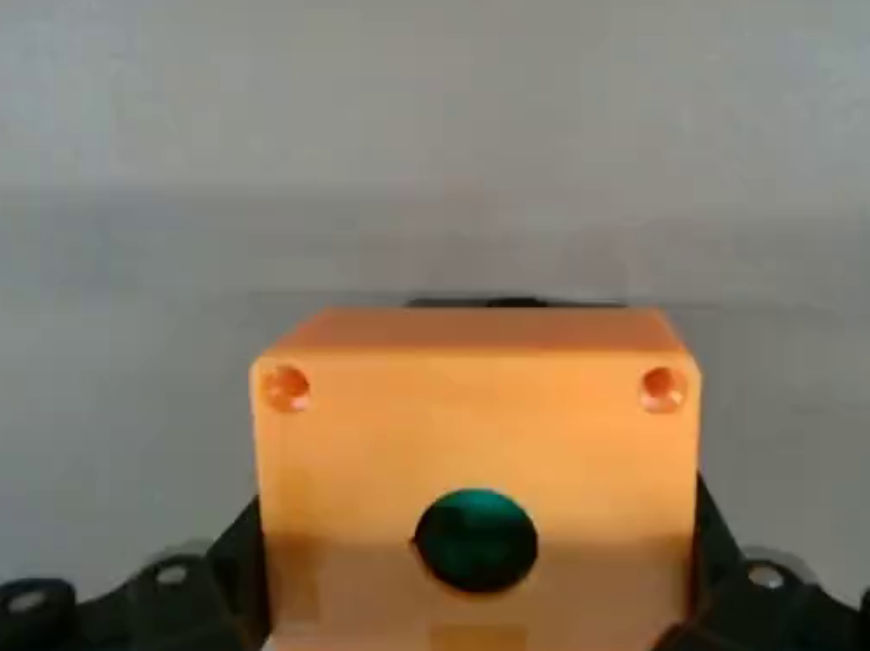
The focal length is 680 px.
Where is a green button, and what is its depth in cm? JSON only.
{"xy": [474, 542], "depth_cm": 12.1}
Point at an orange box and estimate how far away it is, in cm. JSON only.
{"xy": [474, 452], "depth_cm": 11.5}
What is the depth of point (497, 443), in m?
0.12
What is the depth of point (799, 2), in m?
0.19
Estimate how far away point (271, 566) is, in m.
0.12
